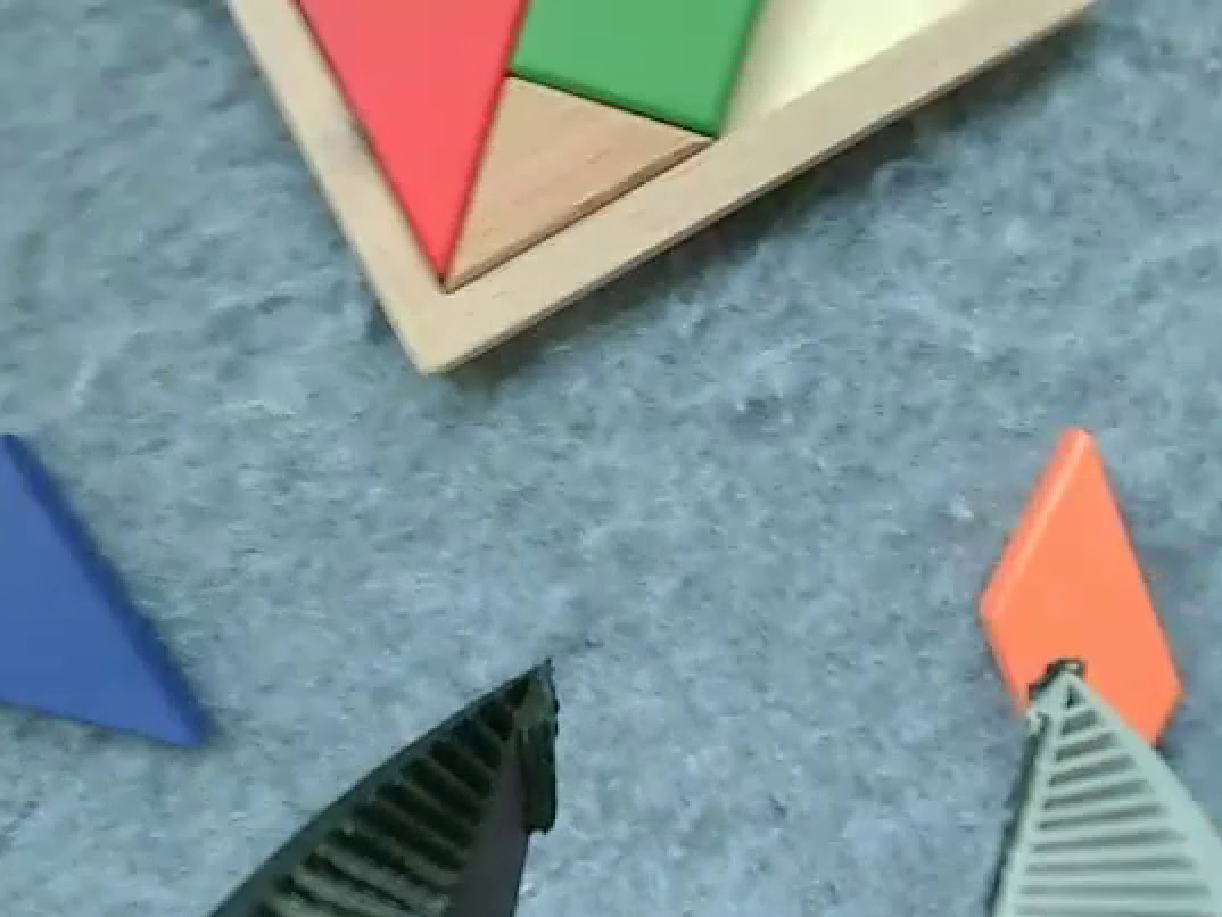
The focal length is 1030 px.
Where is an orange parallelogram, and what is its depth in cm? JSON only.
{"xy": [1077, 592], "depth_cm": 17.0}
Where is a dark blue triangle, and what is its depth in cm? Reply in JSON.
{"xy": [53, 617], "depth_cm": 18.2}
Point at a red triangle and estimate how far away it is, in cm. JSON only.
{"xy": [431, 78], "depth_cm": 16.4}
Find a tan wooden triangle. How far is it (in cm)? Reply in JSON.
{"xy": [554, 171], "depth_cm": 16.5}
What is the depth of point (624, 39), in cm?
16.2
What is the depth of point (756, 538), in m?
0.18
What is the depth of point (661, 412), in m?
0.18
